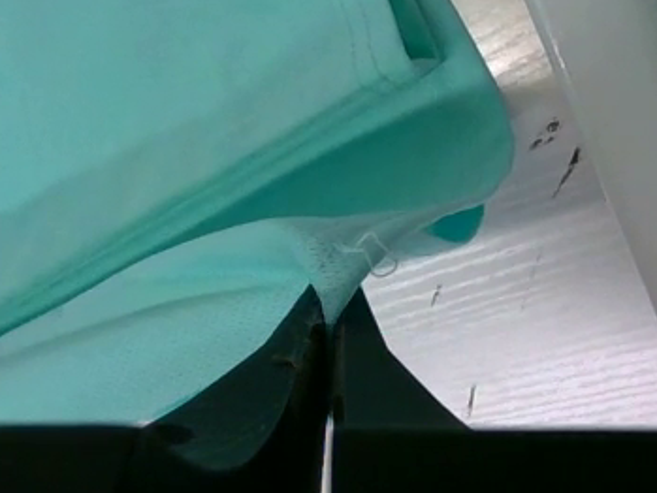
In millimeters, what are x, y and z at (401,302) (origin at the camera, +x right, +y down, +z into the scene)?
(23, 17, 231)

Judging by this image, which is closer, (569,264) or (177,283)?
(569,264)

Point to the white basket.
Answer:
(631, 192)

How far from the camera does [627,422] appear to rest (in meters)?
0.214

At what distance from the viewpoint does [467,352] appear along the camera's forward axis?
0.747 feet

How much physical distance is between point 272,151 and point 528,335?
0.312ft

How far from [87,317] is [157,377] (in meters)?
0.040

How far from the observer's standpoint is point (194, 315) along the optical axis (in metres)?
0.251

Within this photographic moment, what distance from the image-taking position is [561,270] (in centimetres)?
20.6

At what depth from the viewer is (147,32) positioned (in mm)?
234

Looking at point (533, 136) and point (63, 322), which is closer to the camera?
point (533, 136)

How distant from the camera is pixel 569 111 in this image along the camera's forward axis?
0.191m

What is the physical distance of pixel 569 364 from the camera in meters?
0.215

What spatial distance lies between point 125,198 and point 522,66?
0.143 metres

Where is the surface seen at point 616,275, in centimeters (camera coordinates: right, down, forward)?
(8.0, 0.8, 20.1)

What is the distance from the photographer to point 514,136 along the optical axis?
0.651ft
